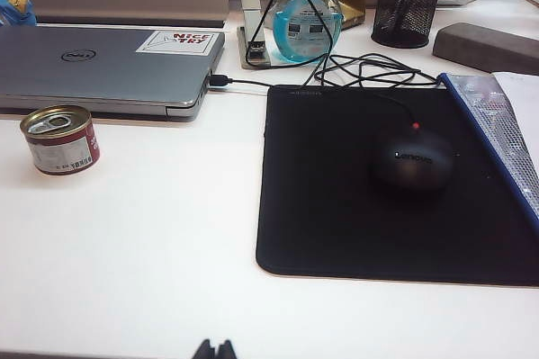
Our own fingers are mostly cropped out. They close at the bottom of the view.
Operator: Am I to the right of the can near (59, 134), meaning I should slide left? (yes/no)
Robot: yes
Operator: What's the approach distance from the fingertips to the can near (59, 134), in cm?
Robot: Around 23.8 centimeters to go.
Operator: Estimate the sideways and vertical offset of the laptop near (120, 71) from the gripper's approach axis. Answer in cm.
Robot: It's 15.2 centimeters left and 3.8 centimeters down.
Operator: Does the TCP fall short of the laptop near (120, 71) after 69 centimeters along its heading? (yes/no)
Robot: no
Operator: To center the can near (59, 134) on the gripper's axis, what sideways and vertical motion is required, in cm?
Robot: Move the gripper 15.1 centimeters left and 4.5 centimeters down.
